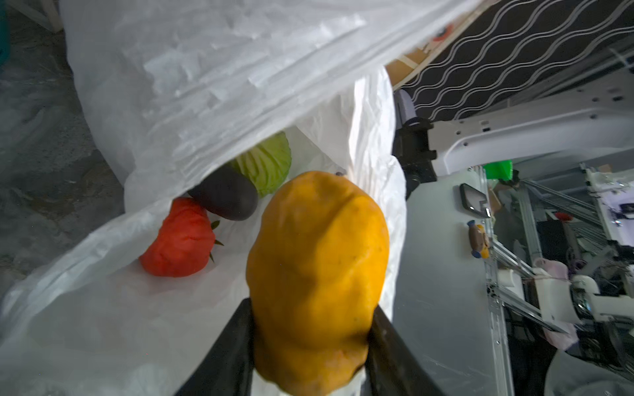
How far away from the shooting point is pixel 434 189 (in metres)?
0.586

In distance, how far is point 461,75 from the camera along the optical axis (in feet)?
1.715

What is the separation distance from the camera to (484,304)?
22.16 inches

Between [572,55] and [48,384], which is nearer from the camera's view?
[48,384]

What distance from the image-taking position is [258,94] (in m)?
0.071

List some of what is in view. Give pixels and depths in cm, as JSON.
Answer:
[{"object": "dark aubergine", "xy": [226, 197], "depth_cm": 21.1}, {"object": "green cabbage", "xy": [267, 164], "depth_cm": 25.9}, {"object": "white plastic bag", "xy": [205, 68], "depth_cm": 7.0}, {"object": "yellow-orange toy fruit", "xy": [319, 261], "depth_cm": 7.2}, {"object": "red tomato", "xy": [178, 240], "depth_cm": 19.7}]

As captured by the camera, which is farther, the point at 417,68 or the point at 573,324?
the point at 573,324

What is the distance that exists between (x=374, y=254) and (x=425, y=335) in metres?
0.469

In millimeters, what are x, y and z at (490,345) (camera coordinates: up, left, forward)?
(-359, -429, 529)

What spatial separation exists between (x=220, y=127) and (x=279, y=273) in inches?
2.02

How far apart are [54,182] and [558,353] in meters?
1.175

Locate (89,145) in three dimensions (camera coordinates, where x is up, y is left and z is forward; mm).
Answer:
(40, 240, 239)

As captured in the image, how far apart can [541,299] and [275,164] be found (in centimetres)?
93.2

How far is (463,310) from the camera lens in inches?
20.09

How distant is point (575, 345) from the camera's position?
676mm

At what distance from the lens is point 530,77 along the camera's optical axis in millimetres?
485

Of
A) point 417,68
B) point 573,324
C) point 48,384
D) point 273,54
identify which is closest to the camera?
point 273,54

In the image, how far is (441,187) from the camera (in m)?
0.610
